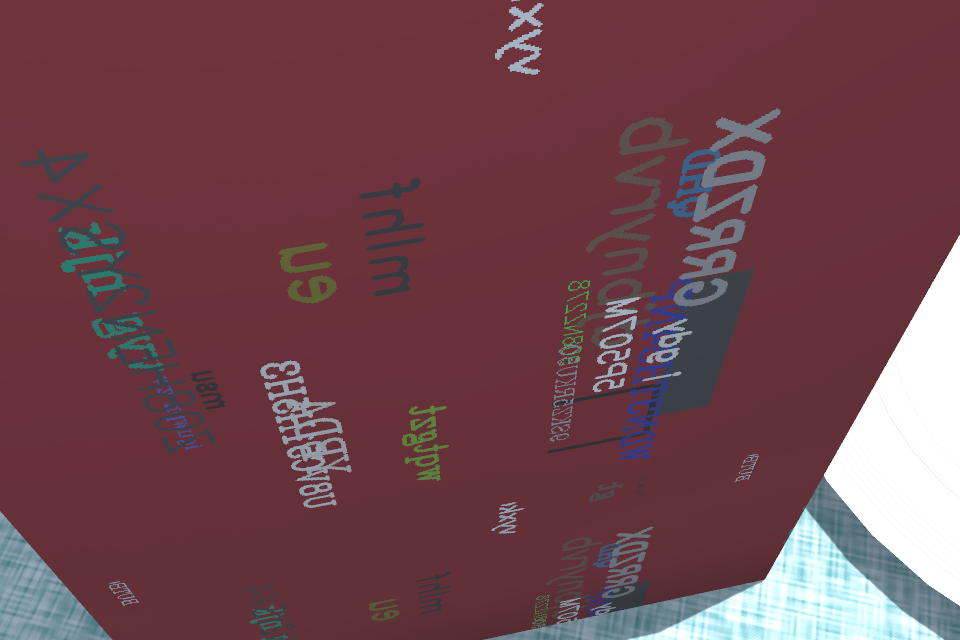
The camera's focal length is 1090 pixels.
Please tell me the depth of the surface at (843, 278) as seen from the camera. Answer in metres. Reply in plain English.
0.169 m.
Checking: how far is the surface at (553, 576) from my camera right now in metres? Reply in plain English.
Maybe 0.248 m.
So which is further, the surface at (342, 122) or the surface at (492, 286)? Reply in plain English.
I'd go with the surface at (492, 286).
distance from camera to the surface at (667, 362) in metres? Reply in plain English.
The depth is 0.179 m.
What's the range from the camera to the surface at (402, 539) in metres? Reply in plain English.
Around 0.214 m.
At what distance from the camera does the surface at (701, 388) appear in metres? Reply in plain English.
Estimated at 0.189 m.
